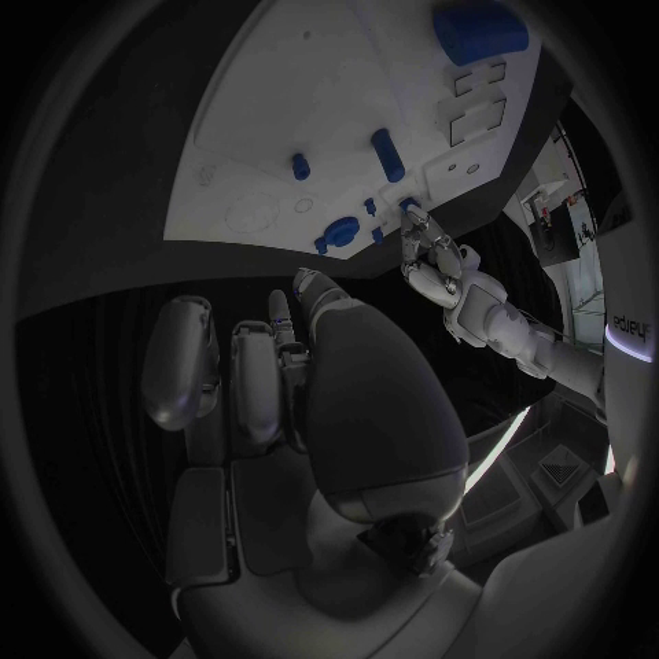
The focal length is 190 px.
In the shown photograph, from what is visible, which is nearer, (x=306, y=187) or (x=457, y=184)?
(x=306, y=187)

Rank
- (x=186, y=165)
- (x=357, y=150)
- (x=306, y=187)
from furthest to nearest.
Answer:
(x=306, y=187), (x=357, y=150), (x=186, y=165)

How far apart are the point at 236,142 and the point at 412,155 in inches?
7.79

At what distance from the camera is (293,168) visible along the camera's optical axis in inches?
5.16

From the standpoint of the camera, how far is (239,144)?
9.9cm

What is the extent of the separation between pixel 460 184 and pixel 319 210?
26.4 cm

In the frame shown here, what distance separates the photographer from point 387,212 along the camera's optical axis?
293 mm

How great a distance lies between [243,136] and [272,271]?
0.962 ft

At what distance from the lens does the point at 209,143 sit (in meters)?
0.087

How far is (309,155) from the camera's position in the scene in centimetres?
13.2

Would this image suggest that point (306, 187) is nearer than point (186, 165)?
No

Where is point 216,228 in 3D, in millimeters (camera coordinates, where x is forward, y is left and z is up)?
(186, 131, 96)

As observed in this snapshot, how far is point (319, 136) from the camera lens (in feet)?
0.385

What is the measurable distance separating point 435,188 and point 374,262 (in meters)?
0.380

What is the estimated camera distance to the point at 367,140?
13.1 cm

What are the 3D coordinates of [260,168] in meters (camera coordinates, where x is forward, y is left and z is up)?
(0.126, 0.054, 0.107)

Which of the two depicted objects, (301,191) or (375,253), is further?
(375,253)

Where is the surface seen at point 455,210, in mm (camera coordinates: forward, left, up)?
(355, -323, 235)

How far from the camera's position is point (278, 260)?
0.343m

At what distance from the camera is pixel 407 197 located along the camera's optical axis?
250mm

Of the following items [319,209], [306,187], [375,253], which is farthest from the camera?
[375,253]

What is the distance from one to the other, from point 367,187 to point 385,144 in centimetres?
9.9

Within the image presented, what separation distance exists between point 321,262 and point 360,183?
248mm
